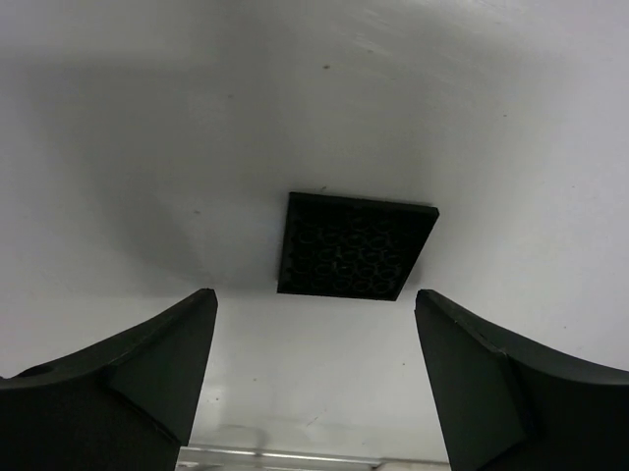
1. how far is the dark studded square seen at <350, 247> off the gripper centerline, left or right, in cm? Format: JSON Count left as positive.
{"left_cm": -1.3}
